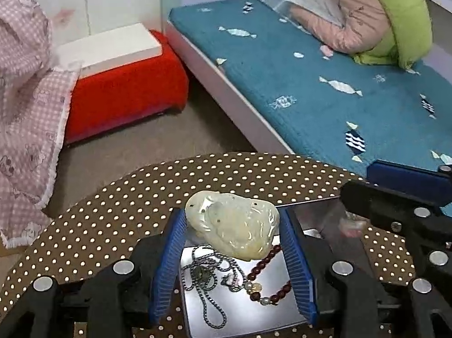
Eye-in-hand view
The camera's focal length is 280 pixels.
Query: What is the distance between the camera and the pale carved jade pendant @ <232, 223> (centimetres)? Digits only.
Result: 11.8
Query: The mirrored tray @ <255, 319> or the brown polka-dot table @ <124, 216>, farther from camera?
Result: brown polka-dot table
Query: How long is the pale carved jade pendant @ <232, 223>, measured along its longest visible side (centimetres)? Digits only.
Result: 4.1
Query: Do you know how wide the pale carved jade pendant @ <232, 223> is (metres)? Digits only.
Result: 0.028
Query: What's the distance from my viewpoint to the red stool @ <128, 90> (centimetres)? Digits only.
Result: 109.9
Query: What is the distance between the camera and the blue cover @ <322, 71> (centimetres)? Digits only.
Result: 102.3
